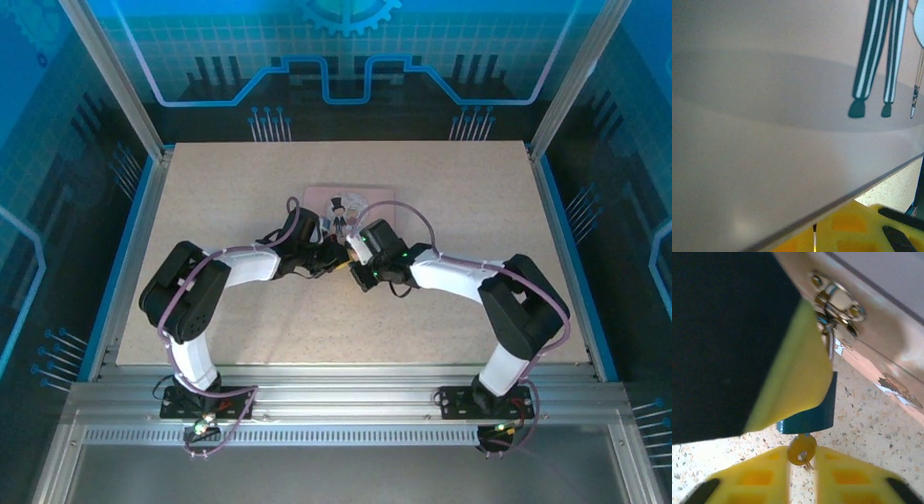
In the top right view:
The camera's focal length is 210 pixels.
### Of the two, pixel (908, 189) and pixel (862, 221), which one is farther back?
pixel (908, 189)

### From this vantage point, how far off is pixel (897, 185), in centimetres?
39.6 cm

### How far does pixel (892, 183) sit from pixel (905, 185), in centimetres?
11.3 cm

